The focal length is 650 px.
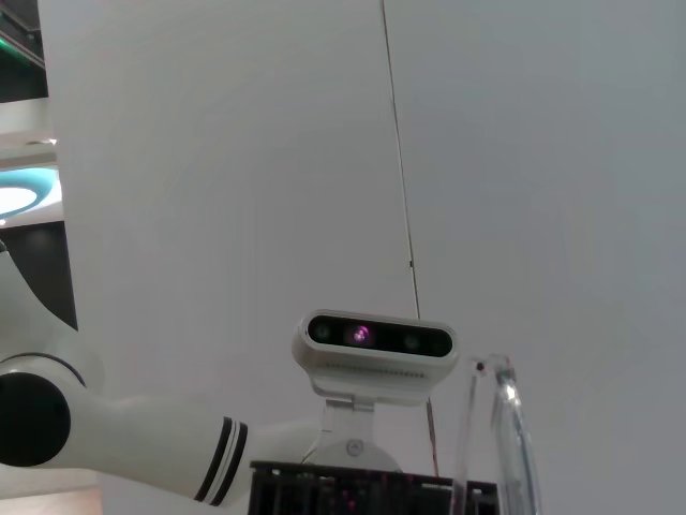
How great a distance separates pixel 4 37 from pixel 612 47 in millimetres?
3078

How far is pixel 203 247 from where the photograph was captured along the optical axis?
753mm

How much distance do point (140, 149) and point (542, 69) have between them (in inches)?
18.09

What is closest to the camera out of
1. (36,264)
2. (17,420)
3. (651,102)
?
(17,420)

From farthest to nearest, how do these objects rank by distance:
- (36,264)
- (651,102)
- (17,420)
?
(36,264), (651,102), (17,420)

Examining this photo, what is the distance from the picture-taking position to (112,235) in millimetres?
758

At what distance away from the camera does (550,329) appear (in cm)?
74.1

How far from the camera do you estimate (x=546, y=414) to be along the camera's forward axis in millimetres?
748

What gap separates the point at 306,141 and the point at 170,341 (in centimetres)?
28.1

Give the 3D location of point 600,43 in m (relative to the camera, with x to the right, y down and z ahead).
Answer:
(0.271, -0.234, 0.710)

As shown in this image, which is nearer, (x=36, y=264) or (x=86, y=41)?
(x=86, y=41)

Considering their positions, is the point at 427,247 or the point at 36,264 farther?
the point at 36,264

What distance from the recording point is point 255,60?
2.404 ft

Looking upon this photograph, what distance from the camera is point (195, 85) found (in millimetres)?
739

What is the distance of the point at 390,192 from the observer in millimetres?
737

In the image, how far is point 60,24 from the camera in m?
0.745

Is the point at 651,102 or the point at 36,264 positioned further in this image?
the point at 36,264

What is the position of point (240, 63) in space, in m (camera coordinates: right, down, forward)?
(-0.123, -0.220, 0.734)

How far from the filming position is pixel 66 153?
2.478 ft

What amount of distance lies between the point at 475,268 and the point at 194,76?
0.385 metres

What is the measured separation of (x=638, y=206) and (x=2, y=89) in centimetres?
359.2

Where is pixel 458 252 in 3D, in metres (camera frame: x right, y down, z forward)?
(0.123, -0.007, 0.739)

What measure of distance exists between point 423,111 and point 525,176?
5.33 inches
